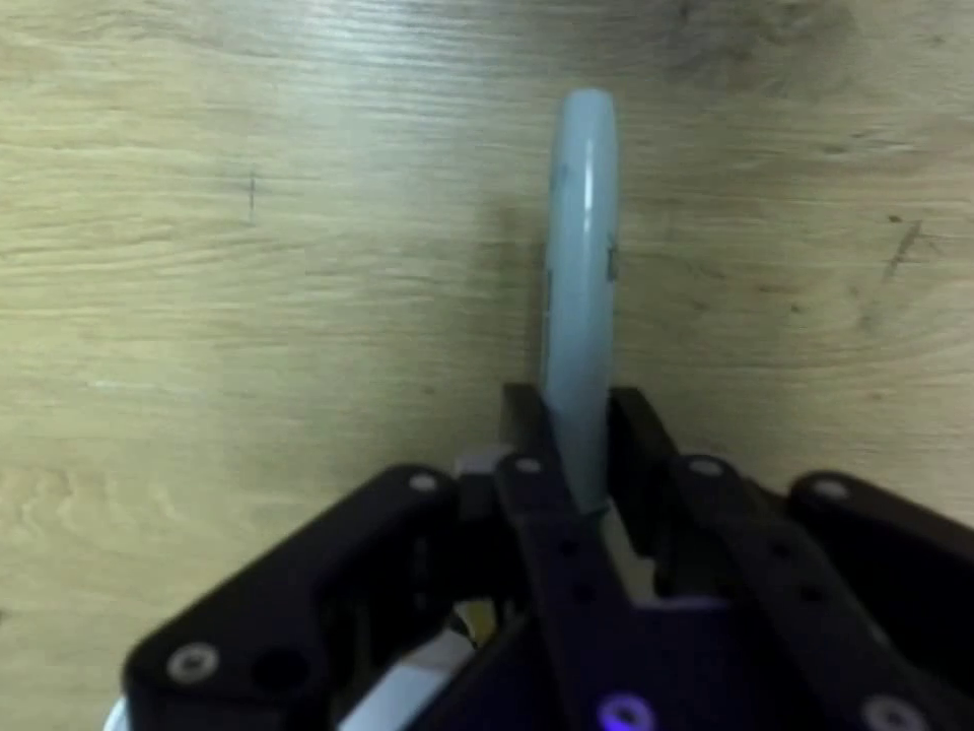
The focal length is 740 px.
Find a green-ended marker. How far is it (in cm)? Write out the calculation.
Position in the image: (582, 284)
Opposite edges: (546, 300), (612, 302)
Span in pixels = sqrt((612 - 546)^2 + (302 - 300)^2) = 66 px
Physical span ≈ 1.4 cm
Depth = focal length * physical span / span in pixels = 740 * 1.4 / 66 = 15.7 cm
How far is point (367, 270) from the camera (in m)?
0.28
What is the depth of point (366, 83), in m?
0.26
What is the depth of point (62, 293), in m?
0.28
